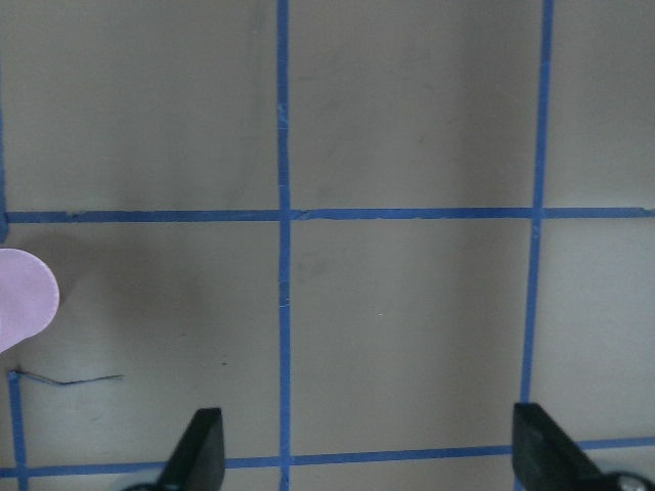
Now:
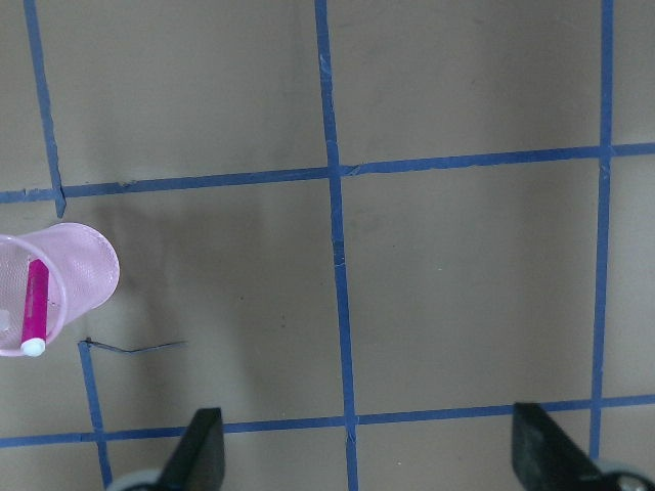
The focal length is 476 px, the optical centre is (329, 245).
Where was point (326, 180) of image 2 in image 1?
[277, 222]
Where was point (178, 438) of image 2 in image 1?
[107, 475]
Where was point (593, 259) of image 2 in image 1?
[522, 312]
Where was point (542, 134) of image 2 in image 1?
[481, 194]
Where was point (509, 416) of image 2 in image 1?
[440, 460]
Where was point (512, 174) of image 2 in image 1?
[452, 228]
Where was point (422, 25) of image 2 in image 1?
[375, 84]
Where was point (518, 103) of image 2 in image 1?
[460, 164]
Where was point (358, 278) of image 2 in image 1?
[302, 320]
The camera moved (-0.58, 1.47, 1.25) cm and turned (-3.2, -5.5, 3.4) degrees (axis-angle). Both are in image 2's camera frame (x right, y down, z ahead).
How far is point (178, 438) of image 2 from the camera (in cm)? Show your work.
In image 1: (107, 475)
Lens distortion: small
Corrected for the turn = (107, 475) rotated by (3.2, 5.5, -3.4) degrees = (177, 446)
Shift in y = 446 - 438 = 8 px, too small to triangulate
Depth by eye ~ 46.8 cm
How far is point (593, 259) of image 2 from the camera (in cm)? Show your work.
In image 1: (522, 312)
Lens distortion: small
Corrected for the turn = (522, 312) rotated by (3.2, 5.5, -3.4) degrees = (579, 274)
Shift in y = 274 - 259 = 15 px
Pixels from centre = 274 - 245 = 29 px
Depth = (focal length * move down - pixels from centre * move ahead) / shift = (476 * 1.47 - 29 * 1.25) / 15 = (699.72 - 36.25) / 15 = 663.47 / 15 = 44.2 cm
